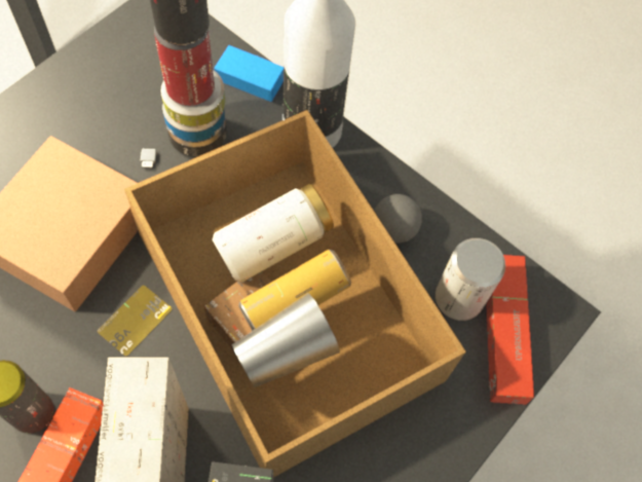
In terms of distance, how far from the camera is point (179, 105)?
1.064 metres

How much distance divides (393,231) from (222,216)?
0.792 feet

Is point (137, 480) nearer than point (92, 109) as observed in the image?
Yes

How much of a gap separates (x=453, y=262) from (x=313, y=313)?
19.5 centimetres

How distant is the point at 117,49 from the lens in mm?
1230

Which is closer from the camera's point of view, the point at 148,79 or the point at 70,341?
the point at 70,341

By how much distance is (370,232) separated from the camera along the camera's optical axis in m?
1.018

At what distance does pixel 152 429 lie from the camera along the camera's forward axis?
77.5 centimetres

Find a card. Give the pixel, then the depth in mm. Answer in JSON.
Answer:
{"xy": [135, 321], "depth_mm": 1036}

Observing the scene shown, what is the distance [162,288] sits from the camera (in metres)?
1.060

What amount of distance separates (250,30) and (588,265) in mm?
1193

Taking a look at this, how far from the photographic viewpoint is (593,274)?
2089 mm

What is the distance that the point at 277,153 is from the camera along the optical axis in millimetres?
1096

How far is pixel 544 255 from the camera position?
2107mm

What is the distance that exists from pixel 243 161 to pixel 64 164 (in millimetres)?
239

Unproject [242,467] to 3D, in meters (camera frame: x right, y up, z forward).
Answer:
(-0.068, -0.195, 0.685)

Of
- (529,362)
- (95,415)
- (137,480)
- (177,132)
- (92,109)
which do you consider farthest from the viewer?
(92,109)

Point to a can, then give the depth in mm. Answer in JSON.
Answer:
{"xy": [187, 70], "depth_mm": 992}

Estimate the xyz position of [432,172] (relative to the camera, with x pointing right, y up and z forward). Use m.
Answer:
(0.311, 0.191, 2.203)

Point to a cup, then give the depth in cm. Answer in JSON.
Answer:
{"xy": [287, 342], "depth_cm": 88.3}

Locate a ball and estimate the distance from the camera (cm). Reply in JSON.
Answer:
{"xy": [399, 217], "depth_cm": 105.3}
